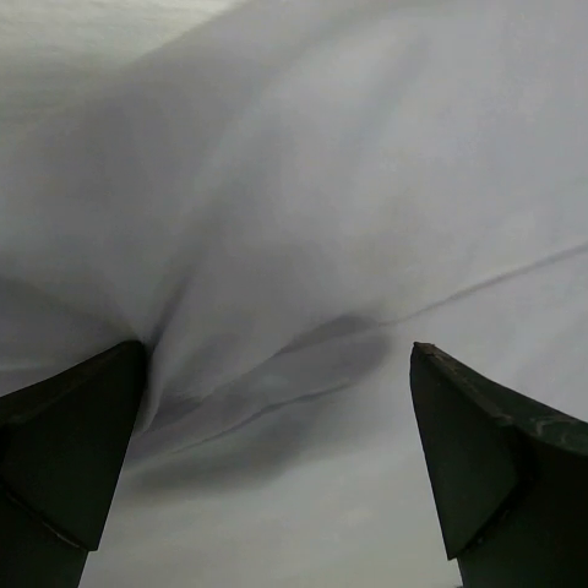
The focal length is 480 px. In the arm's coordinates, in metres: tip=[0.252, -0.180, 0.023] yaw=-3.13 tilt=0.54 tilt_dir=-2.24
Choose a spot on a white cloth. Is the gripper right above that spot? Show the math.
White cloth: at (322, 184)
Spot straight below the gripper: (261, 332)
Error right in the picture ~ 0.021 m
Error up in the picture ~ 0.048 m
Picture right, in the arm's axes = (cos(yaw), sin(yaw)) = (cos(-3.13), sin(-3.13)) = (-1.000, -0.012)
Picture up, in the arm's axes = (-sin(yaw), cos(yaw)) = (0.012, -1.000)
Move = error right * picture right + error up * picture up = 0.021 * (-1.000, -0.012) + 0.048 * (0.012, -1.000) = (-0.020, -0.048) m
Goal = tip + move = (0.252, -0.180) + (-0.020, -0.048) = (0.232, -0.228) m
Distance to move = sqrt((-0.020)**2 + (-0.048)**2) = 0.052 m
Lined up (within 0.02 m)? 0.052 >= 0.02, so no
